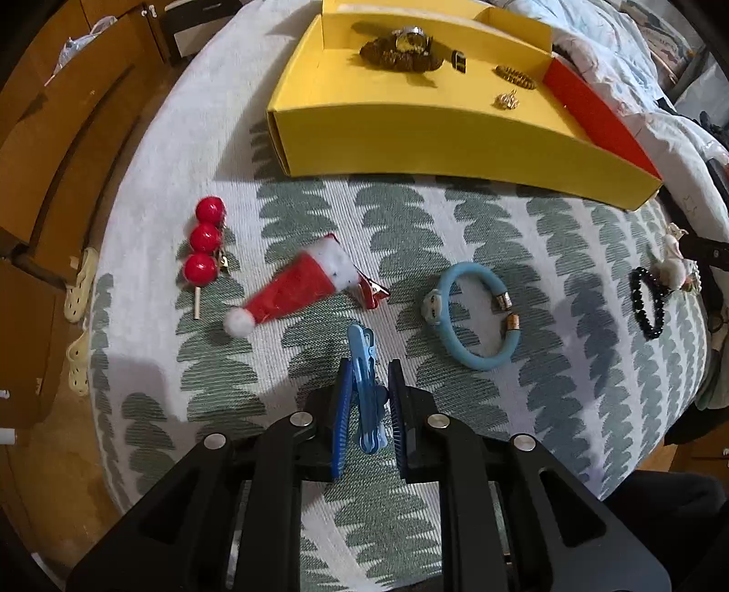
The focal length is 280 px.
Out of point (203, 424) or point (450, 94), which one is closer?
point (203, 424)

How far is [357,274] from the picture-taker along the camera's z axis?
14.1 cm

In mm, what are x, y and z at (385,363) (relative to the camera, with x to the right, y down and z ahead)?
(10, 35, 144)

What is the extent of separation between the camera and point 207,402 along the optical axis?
0.123 m

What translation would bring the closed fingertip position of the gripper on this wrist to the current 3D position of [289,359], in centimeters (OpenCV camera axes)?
(-3.9, -0.3, 0.8)

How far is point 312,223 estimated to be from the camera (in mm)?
165

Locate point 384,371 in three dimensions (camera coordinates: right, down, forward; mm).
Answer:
(10, 39, 143)

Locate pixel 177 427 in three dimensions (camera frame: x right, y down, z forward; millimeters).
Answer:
(-103, 71, 116)

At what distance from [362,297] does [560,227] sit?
0.538ft

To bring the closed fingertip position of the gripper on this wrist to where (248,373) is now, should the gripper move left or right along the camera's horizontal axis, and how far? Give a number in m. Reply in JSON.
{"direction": "left", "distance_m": 0.060}

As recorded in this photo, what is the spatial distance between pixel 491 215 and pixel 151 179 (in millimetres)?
275

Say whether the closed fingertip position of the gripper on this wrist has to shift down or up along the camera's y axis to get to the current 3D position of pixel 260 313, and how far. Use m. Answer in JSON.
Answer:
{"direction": "up", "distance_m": 0.027}

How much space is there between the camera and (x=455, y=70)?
23.1 centimetres

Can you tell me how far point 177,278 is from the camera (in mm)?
146

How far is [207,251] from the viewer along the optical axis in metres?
0.138

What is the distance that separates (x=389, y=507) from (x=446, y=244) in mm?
155

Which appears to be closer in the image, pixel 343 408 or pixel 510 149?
pixel 343 408

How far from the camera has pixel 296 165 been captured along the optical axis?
6.25 inches

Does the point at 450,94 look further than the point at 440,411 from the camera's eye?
Yes

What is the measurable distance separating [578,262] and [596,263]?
22mm

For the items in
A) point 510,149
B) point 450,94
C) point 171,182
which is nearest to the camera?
point 510,149

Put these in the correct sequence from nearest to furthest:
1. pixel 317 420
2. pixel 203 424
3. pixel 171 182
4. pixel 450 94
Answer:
pixel 317 420, pixel 203 424, pixel 171 182, pixel 450 94

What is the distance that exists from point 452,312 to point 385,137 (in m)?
0.108

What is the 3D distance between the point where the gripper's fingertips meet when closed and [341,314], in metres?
0.035

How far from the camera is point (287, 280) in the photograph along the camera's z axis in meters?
0.130

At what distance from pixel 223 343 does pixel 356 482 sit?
0.099 m

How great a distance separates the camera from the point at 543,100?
0.229m
